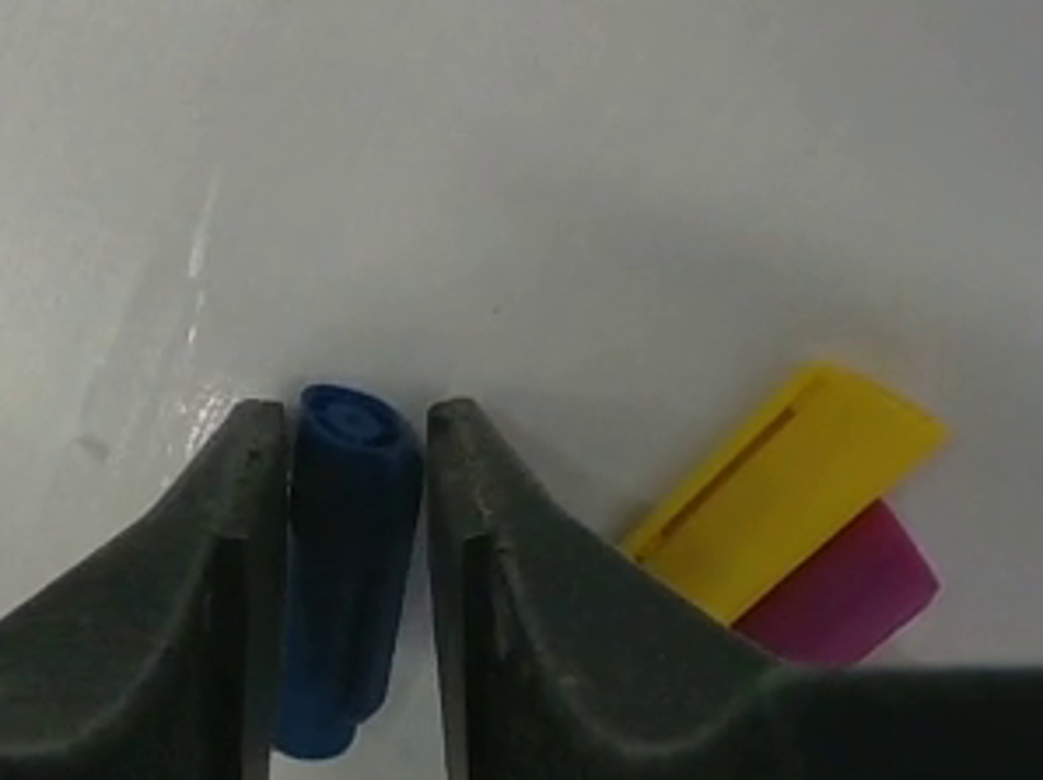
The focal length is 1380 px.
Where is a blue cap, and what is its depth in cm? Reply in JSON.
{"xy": [355, 473], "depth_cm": 14.4}
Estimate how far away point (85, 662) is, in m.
0.079
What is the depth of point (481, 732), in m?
0.086
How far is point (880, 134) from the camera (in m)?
0.138
